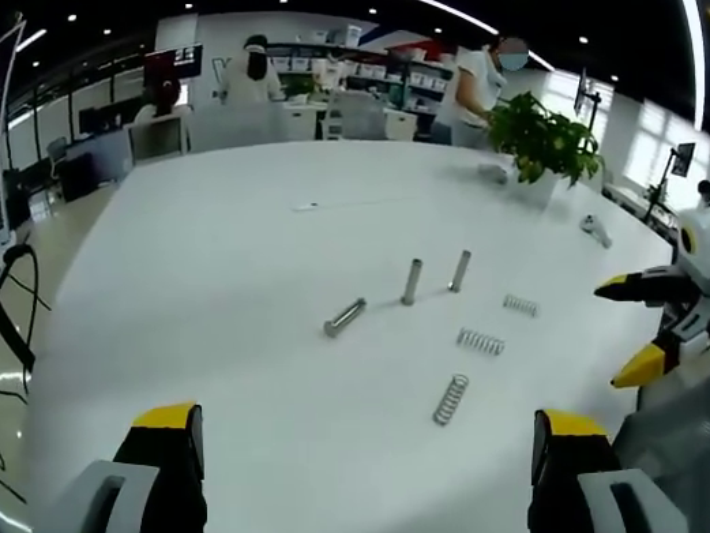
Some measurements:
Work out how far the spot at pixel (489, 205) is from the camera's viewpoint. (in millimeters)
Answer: Estimated at 666 millimeters.
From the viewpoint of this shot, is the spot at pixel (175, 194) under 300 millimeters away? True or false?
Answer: false
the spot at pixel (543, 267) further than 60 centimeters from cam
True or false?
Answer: false
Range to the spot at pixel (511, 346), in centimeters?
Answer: It's 28.8 centimeters away.
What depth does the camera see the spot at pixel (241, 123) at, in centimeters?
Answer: Its depth is about 103.7 centimeters.
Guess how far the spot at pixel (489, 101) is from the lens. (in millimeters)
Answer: The depth is 1317 millimeters.
